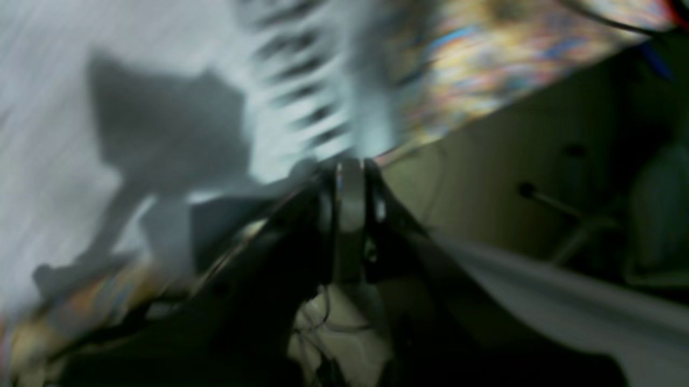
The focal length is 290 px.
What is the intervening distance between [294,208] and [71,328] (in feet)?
0.485

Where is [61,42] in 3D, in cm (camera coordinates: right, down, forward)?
(-13.0, -6.9, 12.9)

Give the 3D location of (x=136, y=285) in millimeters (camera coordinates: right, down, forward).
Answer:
(-113, 47, 154)

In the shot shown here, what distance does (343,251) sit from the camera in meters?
0.098

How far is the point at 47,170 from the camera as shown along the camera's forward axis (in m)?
0.133

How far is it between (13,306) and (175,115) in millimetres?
117

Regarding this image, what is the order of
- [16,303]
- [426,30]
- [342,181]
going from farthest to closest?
[426,30], [16,303], [342,181]

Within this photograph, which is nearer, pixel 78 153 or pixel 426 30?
pixel 78 153

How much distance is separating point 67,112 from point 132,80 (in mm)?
32

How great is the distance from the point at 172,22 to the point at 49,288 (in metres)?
0.143

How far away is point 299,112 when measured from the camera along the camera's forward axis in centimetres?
17.1

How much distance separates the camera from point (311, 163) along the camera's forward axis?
0.178 m

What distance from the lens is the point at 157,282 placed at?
158 mm

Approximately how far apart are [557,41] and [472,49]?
9.3cm

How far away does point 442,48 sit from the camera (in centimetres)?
20.1

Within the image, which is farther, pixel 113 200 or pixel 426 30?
pixel 426 30

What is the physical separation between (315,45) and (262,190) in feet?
0.293

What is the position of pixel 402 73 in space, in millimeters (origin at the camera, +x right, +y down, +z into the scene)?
(35, -81, 192)

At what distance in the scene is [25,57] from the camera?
12.5 cm

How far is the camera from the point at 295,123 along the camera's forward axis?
171 mm

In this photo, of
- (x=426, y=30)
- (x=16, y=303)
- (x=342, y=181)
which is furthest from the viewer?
(x=426, y=30)

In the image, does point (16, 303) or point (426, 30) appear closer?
point (16, 303)

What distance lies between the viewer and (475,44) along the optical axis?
0.693 ft
